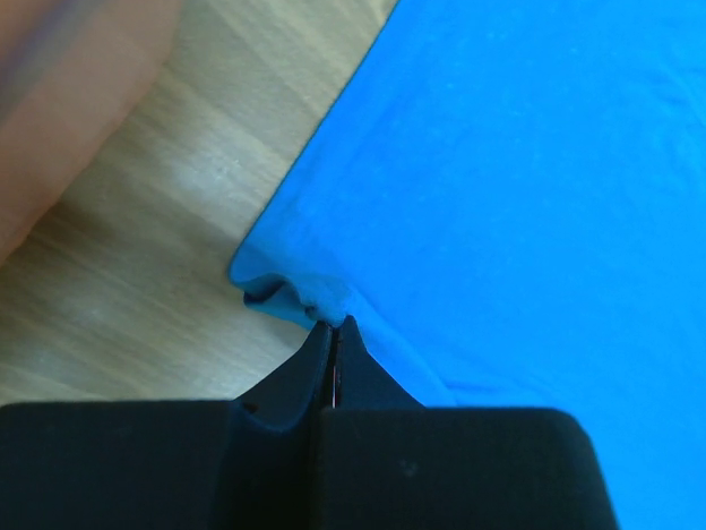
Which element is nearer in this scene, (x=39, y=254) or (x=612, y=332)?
(x=39, y=254)

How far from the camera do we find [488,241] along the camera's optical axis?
24.7 cm

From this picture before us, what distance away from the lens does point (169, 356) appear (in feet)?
0.627

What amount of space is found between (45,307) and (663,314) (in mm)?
372

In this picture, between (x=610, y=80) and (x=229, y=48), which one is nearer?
(x=229, y=48)

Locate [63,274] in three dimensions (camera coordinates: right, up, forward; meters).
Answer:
(-0.113, -0.004, 0.173)

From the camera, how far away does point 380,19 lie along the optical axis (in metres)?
0.210

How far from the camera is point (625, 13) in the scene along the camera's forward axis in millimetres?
266

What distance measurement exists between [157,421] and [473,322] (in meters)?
0.232

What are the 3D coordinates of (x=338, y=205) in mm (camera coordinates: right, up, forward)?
(-7, 28, 212)

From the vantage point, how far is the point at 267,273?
7.93 inches

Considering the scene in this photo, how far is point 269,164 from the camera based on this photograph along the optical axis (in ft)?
0.651

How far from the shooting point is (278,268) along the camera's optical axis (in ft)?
0.669

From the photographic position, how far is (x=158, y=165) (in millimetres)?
182

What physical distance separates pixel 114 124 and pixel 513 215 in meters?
0.202

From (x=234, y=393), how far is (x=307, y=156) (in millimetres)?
114

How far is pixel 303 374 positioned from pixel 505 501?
6.9cm

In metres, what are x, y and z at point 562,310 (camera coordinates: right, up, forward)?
(0.131, -0.029, 0.274)

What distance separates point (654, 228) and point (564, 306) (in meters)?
0.094

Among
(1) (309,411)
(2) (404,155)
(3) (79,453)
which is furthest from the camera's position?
(2) (404,155)

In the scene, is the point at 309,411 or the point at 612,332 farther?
the point at 612,332

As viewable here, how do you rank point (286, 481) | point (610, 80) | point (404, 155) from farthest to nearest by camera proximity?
point (610, 80) → point (404, 155) → point (286, 481)

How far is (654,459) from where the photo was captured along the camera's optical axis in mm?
327
